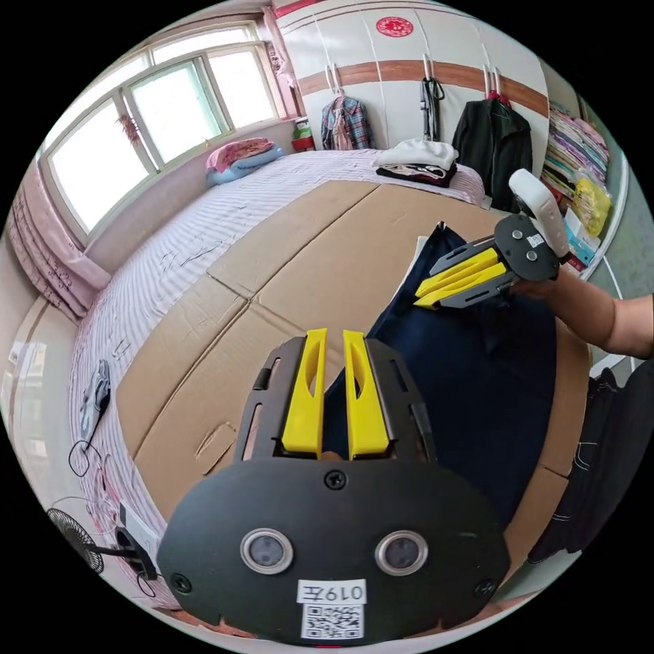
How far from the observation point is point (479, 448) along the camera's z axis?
229 mm

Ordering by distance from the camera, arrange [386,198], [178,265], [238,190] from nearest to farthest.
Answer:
1. [386,198]
2. [178,265]
3. [238,190]

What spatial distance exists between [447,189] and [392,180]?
302 millimetres

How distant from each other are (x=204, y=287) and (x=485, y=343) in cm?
81.4

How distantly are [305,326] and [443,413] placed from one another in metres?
0.323

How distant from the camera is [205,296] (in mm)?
553

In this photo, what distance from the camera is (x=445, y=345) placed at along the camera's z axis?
1.060 feet

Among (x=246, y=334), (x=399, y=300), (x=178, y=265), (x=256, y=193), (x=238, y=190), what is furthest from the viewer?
(x=238, y=190)

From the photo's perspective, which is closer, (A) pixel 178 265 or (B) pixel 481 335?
(B) pixel 481 335

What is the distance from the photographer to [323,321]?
418mm

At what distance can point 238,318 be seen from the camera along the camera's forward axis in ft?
1.550

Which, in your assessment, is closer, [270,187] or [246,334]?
[246,334]

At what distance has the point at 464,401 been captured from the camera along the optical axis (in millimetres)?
273

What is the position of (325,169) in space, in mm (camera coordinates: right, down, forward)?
(-29, -1200, 1119)

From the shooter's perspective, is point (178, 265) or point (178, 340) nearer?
point (178, 340)

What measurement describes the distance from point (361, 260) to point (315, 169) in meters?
1.272

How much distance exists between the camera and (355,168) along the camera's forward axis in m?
1.030

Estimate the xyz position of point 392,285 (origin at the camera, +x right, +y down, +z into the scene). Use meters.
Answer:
(0.148, -0.111, 0.434)

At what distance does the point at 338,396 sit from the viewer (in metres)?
0.313

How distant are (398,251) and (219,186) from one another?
2.406 meters

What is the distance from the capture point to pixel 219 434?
0.329 metres

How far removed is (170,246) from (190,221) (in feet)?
1.200

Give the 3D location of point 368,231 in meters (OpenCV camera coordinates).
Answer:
(0.124, -0.324, 0.564)
